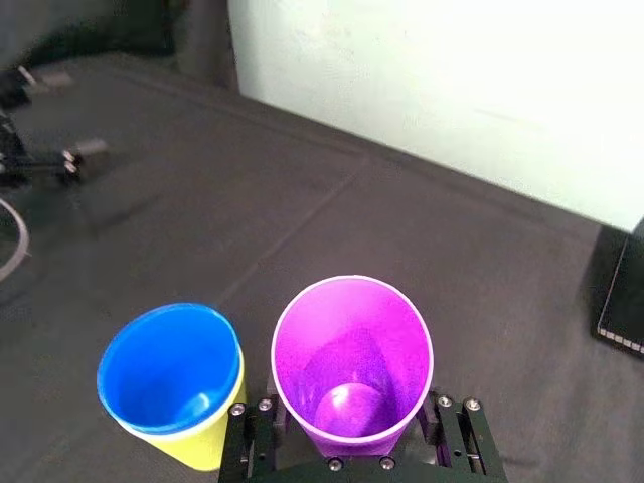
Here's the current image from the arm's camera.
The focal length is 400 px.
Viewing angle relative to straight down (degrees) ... 46
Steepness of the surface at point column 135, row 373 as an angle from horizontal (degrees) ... 79
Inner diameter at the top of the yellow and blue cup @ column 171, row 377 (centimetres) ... 5.9
